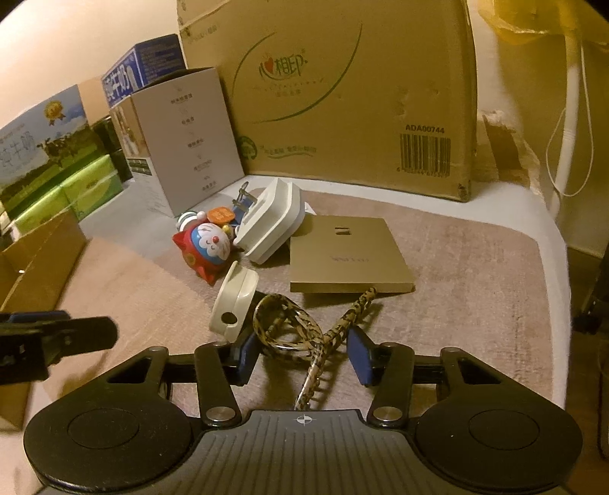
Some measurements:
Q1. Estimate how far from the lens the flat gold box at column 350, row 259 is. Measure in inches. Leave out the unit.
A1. 8.0

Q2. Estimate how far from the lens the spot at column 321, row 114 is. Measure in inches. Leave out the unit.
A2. 11.5

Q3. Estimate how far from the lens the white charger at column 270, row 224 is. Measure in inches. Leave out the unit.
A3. 8.5

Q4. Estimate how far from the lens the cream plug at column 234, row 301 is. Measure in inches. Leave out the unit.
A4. 6.3

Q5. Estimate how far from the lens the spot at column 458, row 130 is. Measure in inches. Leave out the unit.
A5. 8.7

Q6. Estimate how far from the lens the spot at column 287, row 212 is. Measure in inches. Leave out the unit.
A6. 8.3

